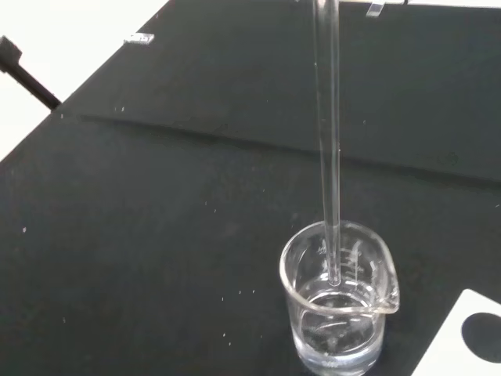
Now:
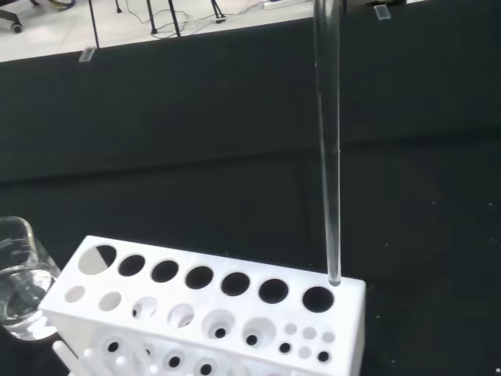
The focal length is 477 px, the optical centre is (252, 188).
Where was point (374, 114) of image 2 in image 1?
out of view
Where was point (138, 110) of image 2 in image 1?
[447, 97]
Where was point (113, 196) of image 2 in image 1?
[421, 207]
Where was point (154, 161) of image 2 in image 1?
[475, 174]
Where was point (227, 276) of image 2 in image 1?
out of view
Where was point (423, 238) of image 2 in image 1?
out of view
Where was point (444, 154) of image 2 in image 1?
out of view
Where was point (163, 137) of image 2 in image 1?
[486, 143]
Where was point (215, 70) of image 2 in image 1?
out of view
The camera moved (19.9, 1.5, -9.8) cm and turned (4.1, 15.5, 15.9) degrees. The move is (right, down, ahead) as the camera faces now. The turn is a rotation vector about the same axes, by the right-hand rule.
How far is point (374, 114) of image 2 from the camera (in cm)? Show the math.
Match in image 1: out of view, so can't triangulate
Depth: about 60.4 cm
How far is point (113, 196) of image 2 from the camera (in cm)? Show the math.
Match in image 1: (421, 207)
Lens distortion: small
Corrected for the turn = (421, 207) rotated by (-4.1, -15.5, -15.9) degrees = (291, 212)
Parallax in x = 291 - 113 = 178 px
Pixels from centre = 291 - 252 = 39 px
Depth = (focal length * move right - pixels from centre * move ahead) / parallax = (477 * 19.9 - 39 * (-9.8)) / 178 = (9492.3 - (-382.2)) / 178 = 9874.5 / 178 = 55.5 cm
